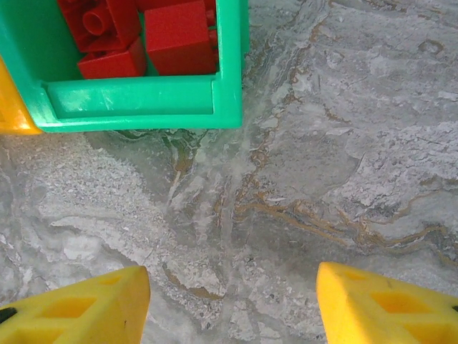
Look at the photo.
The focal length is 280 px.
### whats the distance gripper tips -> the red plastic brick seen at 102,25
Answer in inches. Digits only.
6.9

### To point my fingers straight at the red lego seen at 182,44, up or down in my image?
up

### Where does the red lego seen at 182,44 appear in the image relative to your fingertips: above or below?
above

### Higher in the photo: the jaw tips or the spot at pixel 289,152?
the spot at pixel 289,152

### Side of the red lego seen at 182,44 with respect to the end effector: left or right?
left

